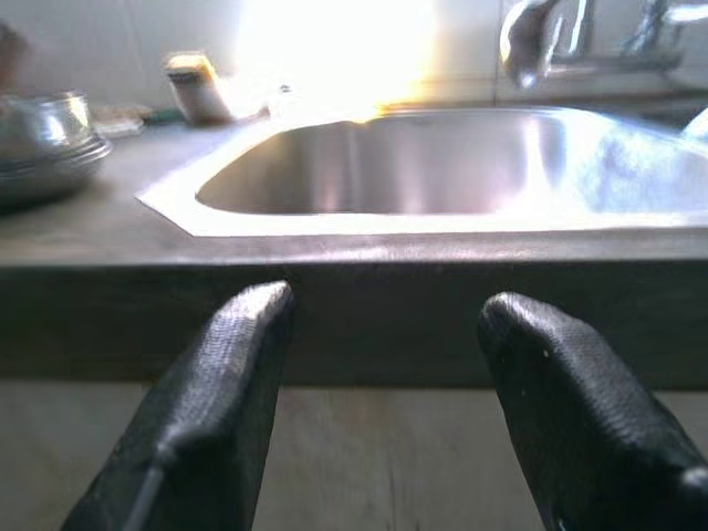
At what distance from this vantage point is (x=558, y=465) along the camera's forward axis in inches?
2.76

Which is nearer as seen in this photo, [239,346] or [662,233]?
[239,346]

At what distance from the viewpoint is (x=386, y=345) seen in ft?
0.73

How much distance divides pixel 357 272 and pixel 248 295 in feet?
0.39

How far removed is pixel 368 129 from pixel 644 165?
35.0 cm

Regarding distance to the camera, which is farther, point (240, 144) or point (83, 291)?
point (240, 144)

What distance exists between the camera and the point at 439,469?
0.937 feet

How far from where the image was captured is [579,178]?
1.843 feet

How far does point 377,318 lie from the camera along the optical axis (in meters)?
0.21

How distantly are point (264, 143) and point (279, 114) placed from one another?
0.14 m

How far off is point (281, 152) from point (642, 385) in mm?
550

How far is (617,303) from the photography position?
0.648 feet

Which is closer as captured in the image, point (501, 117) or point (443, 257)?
point (443, 257)

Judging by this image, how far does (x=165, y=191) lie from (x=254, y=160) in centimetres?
18.3

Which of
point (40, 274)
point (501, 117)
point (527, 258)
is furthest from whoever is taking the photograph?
point (501, 117)

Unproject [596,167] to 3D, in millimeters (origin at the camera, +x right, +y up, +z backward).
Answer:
(292, 120, -535)

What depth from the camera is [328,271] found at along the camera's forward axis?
0.677 feet

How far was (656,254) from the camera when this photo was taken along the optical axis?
191 mm

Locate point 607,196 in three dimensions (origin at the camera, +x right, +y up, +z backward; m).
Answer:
(0.295, 0.082, -0.517)

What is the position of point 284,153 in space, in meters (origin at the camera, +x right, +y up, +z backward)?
(-0.089, 0.147, -0.580)

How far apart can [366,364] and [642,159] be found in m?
0.41

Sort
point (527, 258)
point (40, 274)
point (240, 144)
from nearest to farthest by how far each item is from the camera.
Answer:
point (527, 258) < point (40, 274) < point (240, 144)

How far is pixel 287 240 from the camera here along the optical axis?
23.2cm
